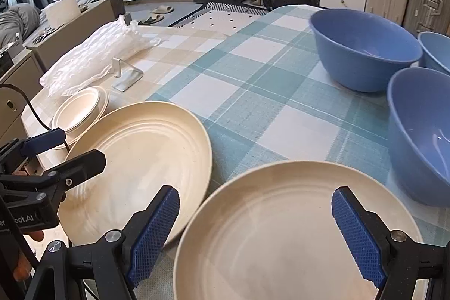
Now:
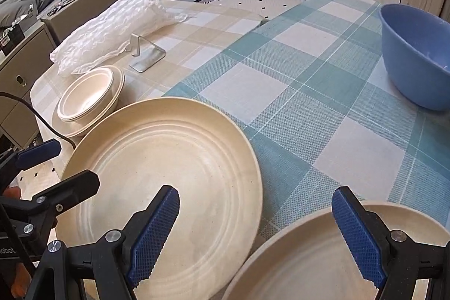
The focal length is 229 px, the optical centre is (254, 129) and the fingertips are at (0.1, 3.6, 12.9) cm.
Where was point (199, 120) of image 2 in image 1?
[169, 117]
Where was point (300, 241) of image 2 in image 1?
[244, 193]
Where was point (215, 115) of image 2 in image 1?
[181, 112]
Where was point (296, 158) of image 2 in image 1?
[243, 138]
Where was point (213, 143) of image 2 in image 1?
[179, 133]
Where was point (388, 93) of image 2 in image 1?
[327, 84]
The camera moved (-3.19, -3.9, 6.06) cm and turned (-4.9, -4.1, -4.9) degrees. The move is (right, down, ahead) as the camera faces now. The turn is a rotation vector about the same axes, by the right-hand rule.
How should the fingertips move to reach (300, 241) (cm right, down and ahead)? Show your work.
In image 1: (244, 193)
Lens distortion: too large to triangulate
Depth ≈ 14.3 cm
Right of the camera ≈ 3.2 cm
Down from the camera ≈ 7.8 cm
Offset = (right, down, depth) - fingertips = (3.2, 7.8, 14.3) - (0.1, 3.6, 12.9) = (3.1, 4.2, 1.4) cm
Between the fingers? no
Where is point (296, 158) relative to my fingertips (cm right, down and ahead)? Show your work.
In image 1: (243, 138)
Lens distortion: small
Corrected for the turn = (243, 138) rotated by (4.9, 4.1, 4.9) degrees = (259, 118)
Disparity in y = 118 - 158 = -40 px
Pixels from centre = 118 - 129 = -11 px
Depth = (focal length × move down - pixels from centre × move ahead) / disparity = (229 × (-3.9) - (-11) × 6.06) / (-40) = (-893.1 - (-66.66)) / (-40) = -826.44 / (-40) = 20.7 cm
Right of the camera ≈ 3.9 cm
Down from the camera ≈ 2.7 cm
Offset = (right, down, depth) - fingertips = (3.9, 2.7, 20.7) - (0.1, 3.6, 12.9) = (3.8, -0.9, 7.8) cm
Between the fingers? no
